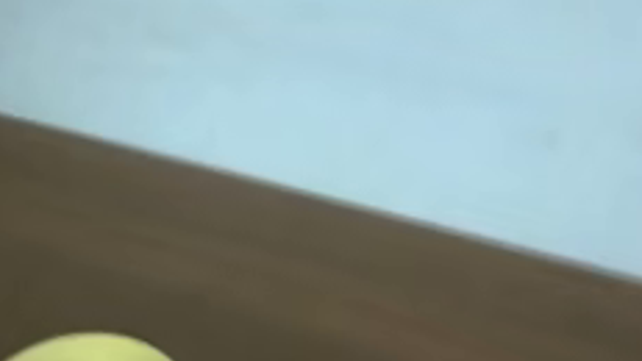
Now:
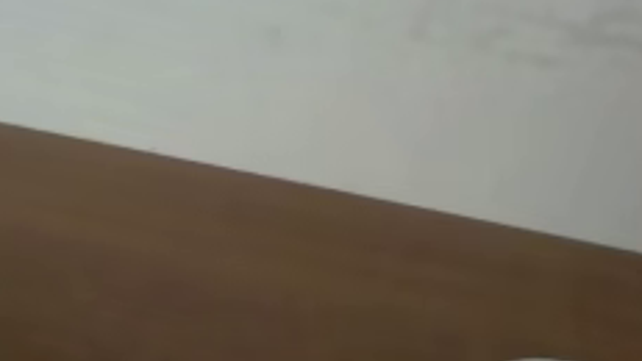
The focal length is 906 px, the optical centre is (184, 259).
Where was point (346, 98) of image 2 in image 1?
[619, 197]
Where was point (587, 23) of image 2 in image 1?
out of view
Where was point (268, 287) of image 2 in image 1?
out of view
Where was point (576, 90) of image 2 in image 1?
out of view
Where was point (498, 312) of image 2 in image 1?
out of view
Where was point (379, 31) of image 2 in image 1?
out of view
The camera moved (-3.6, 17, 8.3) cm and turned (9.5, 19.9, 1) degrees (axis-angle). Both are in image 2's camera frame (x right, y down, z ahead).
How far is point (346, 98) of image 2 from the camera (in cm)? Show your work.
Same point in image 1: (619, 197)
Lens distortion: small
Without the rotation = (619, 197) rotated by (-9.5, -19.9, -1) degrees = (275, 344)
Parallax in y = 344 − 98 = 246 px
Pixels from centre = 344 − 259 = 85 px
Depth = (focal length × move down − pixels from centre × move ahead) ÷ parallax = (906 × 17 − 85 × 8.3) ÷ 246 = (15402 − 705.5) ÷ 246 = 14696.5 ÷ 246 = 59.7 cm
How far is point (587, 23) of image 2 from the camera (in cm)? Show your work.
Same point in image 1: out of view, so can't triangulate
Depth by eye ≈ 54.5 cm
